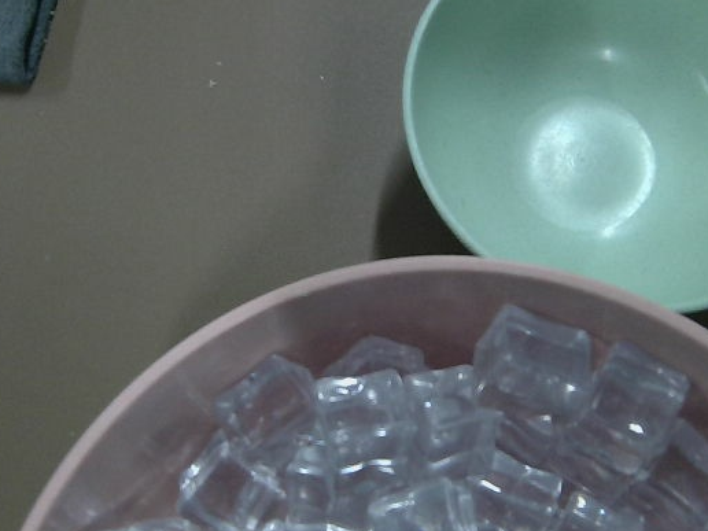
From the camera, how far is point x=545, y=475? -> approx. 155 mm
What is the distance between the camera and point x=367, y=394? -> approx. 160 mm
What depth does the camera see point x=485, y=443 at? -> approx. 154 mm
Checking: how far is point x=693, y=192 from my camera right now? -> approx. 225 mm
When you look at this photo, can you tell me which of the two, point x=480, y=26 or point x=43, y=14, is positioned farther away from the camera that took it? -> point x=43, y=14
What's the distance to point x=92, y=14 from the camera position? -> approx. 283 mm
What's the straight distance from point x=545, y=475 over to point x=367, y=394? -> approx. 48 mm
